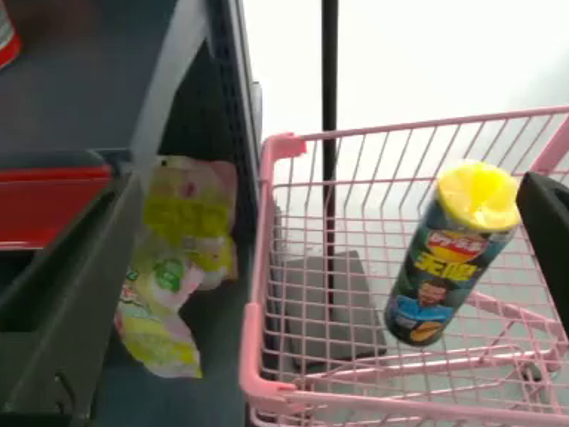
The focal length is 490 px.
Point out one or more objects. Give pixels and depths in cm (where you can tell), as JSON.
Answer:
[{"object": "tilted can", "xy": [448, 260], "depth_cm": 40.5}, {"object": "cart", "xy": [307, 383]}]

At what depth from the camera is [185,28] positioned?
0.35m

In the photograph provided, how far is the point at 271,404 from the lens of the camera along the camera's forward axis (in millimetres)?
346

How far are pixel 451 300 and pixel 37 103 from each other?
36.4 centimetres

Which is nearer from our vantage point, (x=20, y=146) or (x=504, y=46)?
(x=20, y=146)

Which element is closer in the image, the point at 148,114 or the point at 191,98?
the point at 148,114

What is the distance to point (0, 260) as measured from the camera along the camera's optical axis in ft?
2.28

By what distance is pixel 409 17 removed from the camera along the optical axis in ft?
7.35

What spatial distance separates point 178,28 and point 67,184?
0.16 m

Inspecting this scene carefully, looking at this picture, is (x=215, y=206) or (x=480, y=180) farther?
(x=215, y=206)

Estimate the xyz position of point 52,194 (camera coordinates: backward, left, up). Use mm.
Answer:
(-226, 107, 9)

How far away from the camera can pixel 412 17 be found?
2.24 metres

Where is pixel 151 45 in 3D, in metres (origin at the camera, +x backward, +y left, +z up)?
(-0.294, 0.080, 0.102)

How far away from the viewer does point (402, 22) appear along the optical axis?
221.7 cm

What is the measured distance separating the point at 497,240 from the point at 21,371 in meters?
0.37

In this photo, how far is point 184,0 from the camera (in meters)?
0.36

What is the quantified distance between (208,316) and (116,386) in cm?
13.3

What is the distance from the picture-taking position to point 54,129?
0.24 meters
